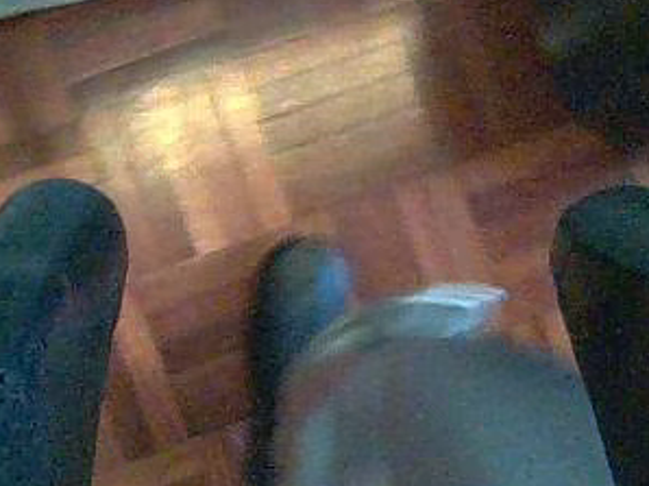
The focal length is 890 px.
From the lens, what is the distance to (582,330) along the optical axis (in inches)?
3.97

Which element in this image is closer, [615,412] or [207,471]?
[615,412]

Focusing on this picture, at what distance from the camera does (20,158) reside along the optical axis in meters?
0.613

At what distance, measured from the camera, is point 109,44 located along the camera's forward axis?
2.002 ft

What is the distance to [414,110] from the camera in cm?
63.4

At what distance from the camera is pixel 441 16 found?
628 millimetres

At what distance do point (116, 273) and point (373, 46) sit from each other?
55.1 centimetres

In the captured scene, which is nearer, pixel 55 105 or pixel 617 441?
pixel 617 441

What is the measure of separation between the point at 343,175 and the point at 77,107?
0.196 meters

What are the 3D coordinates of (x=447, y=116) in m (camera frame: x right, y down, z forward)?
(0.088, -0.091, 0.637)

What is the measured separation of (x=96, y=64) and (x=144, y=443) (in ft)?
0.896

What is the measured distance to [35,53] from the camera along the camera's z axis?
0.607 metres

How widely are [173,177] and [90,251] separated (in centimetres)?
54.5

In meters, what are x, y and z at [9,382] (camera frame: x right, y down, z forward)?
(-0.023, 0.010, 0.064)

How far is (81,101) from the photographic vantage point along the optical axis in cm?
61.2

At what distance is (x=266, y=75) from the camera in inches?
24.54

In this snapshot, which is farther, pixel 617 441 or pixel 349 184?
pixel 349 184

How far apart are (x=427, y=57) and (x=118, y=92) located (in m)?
0.223

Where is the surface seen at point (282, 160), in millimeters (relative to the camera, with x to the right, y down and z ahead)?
(-32, -59, 630)

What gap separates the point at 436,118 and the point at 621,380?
557mm

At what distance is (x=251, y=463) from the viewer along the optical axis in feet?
2.103
